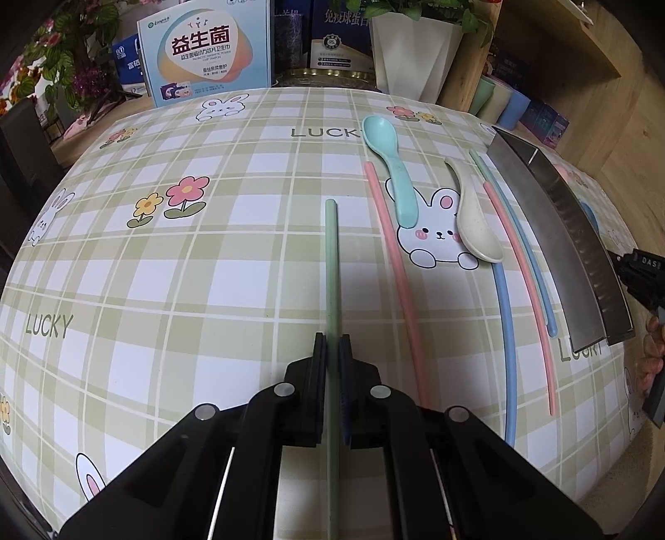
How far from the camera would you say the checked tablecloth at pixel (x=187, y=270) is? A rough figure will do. 6 inches
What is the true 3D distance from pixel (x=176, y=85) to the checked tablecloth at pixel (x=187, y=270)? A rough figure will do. 19 inches
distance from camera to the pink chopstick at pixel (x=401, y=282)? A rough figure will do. 6 inches
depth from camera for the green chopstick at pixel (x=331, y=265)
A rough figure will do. 6 inches
